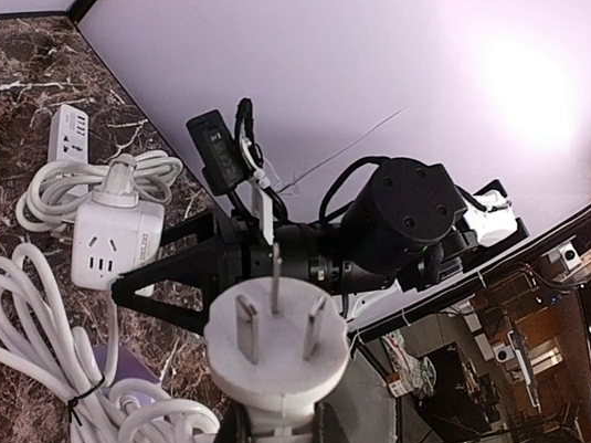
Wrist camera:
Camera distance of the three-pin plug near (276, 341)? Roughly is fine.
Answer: From where the picture was taken, the three-pin plug near (276, 341) is about 8 cm away.
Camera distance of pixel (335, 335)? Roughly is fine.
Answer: From where the picture was taken, pixel (335, 335) is about 8 cm away.
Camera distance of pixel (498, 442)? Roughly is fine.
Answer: From where the picture was taken, pixel (498, 442) is about 291 cm away.
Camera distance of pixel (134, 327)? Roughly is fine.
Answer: From where the picture was taken, pixel (134, 327) is about 43 cm away.
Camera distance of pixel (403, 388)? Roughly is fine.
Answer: From where the picture was taken, pixel (403, 388) is about 94 cm away.
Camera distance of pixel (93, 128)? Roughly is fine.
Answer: From where the picture was taken, pixel (93, 128) is about 53 cm away.
